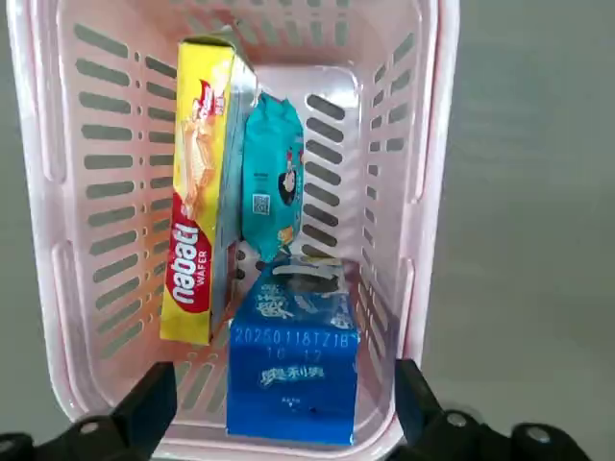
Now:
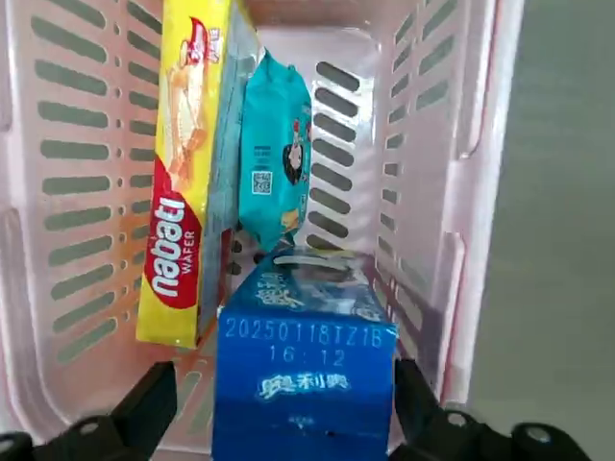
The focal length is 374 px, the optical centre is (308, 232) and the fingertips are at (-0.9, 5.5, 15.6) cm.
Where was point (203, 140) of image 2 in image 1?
[212, 178]
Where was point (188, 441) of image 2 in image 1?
[208, 417]
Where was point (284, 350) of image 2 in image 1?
[277, 350]
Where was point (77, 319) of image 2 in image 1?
[114, 323]
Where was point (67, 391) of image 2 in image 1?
[109, 379]
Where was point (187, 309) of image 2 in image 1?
[202, 313]
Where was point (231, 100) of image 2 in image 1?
[234, 140]
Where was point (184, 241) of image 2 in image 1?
[198, 259]
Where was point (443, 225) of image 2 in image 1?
[400, 251]
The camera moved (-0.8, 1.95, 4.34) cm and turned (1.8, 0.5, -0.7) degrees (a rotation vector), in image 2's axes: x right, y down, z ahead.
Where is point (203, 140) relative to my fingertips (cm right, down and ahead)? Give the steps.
In image 1: (212, 178)
Lens distortion: small
Without the rotation = (212, 178) rotated by (-1.8, -0.5, 0.7) degrees = (210, 189)
Shift in y = 189 - 140 = 49 px
Pixels from centre = 189 - 232 = -43 px
Depth = (focal length * move down - pixels from centre * move ahead) / shift = (374 * 1.95 - (-43) * 4.34) / 49 = (729.3 - (-186.62)) / 49 = 915.92 / 49 = 18.7 cm
Right of the camera = (x - centre x) * depth / focal length = (203 - 308) * 18.7 / 374 = -5.2 cm
Down from the camera = (y - centre y) * depth / focal length = (140 - 232) * 18.7 / 374 = -4.6 cm
Offset = (right, down, depth) - fingertips = (-5.2, -4.6, 18.7) - (-0.9, 5.5, 15.6) = (-4.3, -10.1, 3.1) cm
Between the fingers? no
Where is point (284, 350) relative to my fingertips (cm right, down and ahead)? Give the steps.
In image 1: (277, 350)
Lens distortion: small
Without the rotation = (277, 350) rotated by (-1.8, -0.5, 0.7) degrees = (272, 363)
Shift in y = 363 - 350 = 13 px
Pixels from centre = 363 - 232 = 131 px
Depth = (focal length * move down - pixels from centre * move ahead) / shift = (374 * 1.95 - 131 * 4.34) / 13 = (729.3 - 568.54) / 13 = 160.76 / 13 = 12.4 cm
Right of the camera = (x - centre x) * depth / focal length = (284 - 308) * 12.4 / 374 = -0.8 cm
Down from the camera = (y - centre y) * depth / focal length = (350 - 232) * 12.4 / 374 = 3.9 cm
Offset = (right, down, depth) - fingertips = (-0.8, 3.9, 12.4) - (-0.9, 5.5, 15.6) = (0.1, -1.6, -3.2) cm
Between the fingers? no
